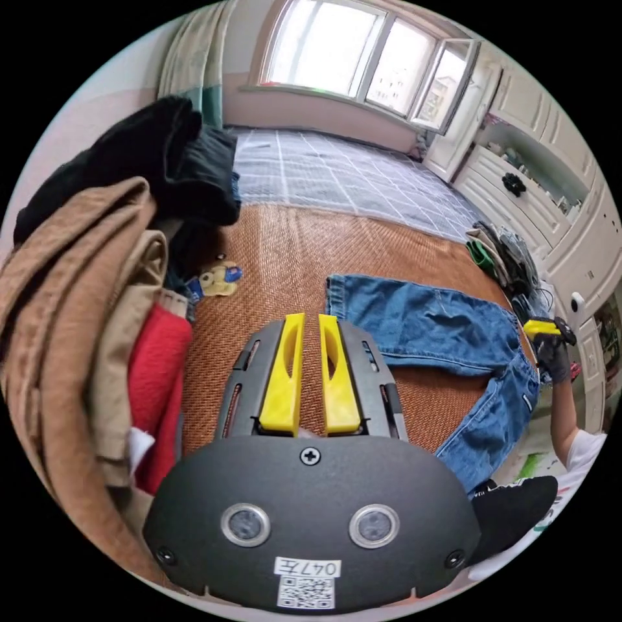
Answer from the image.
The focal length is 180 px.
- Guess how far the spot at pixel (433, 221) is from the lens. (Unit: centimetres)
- ~129.4 centimetres
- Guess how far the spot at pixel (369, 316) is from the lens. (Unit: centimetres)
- ~58.2 centimetres
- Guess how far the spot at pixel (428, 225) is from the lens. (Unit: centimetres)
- ~122.1 centimetres
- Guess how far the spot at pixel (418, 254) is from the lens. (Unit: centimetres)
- ~91.6 centimetres
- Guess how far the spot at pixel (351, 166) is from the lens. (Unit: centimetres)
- ~155.4 centimetres
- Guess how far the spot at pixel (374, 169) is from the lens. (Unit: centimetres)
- ~173.8 centimetres
